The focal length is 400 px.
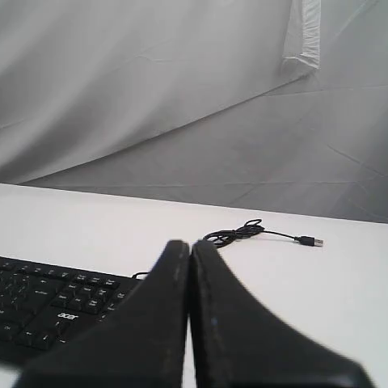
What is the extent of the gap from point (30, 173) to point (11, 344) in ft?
2.971

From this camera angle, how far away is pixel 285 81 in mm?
996

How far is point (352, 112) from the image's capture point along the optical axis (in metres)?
0.996

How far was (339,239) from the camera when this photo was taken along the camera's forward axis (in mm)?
618

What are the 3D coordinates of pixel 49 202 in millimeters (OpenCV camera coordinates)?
(-277, 16, 764)

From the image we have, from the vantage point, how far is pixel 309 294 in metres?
0.491

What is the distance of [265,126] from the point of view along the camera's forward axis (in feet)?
3.441

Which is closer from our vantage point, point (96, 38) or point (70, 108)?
point (96, 38)

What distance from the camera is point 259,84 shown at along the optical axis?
3.307 ft

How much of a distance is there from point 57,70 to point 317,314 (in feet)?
3.042

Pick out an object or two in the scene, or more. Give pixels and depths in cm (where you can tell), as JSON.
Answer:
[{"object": "cable coil", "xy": [237, 233]}, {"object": "keyboard", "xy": [16, 299], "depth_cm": 44.1}]

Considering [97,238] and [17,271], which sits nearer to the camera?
[17,271]

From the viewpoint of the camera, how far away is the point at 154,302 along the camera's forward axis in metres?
0.080

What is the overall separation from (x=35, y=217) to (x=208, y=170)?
536 mm

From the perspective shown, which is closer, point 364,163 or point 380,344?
point 380,344

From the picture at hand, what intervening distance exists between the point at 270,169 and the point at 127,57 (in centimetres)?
48.3

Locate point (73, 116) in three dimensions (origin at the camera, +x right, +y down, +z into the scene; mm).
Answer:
(-340, -220, 1109)

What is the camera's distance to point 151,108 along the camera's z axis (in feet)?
3.505
